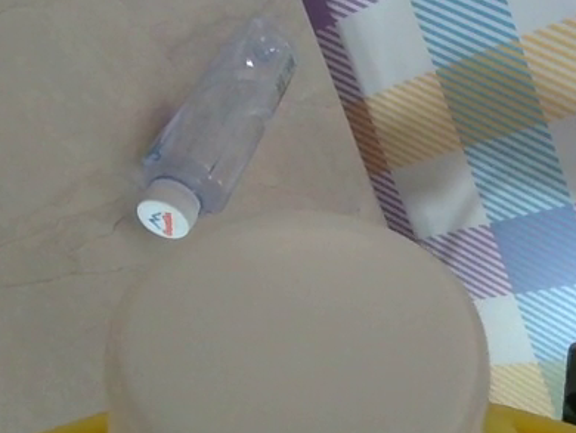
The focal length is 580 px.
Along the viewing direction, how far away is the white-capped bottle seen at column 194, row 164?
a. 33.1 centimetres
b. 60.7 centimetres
a
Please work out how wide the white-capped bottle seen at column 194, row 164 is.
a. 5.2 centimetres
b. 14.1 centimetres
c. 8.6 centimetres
a
